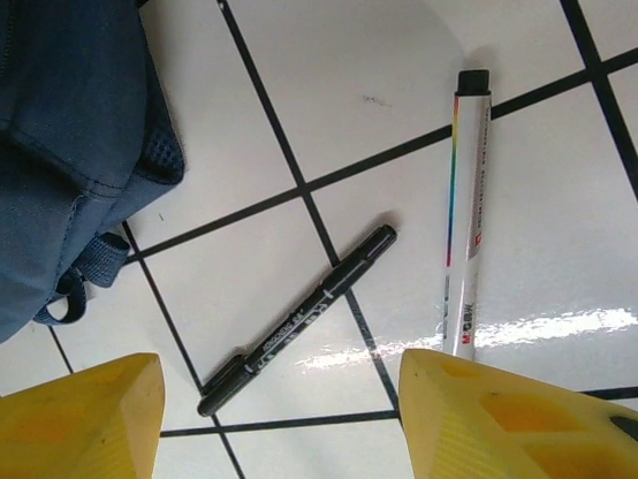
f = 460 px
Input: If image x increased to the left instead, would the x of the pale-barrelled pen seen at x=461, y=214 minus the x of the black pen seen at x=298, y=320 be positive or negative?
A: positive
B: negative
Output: B: negative
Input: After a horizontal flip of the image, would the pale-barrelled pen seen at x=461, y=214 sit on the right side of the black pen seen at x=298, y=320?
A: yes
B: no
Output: B: no
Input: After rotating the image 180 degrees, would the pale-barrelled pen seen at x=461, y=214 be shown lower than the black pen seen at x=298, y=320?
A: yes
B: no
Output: A: yes
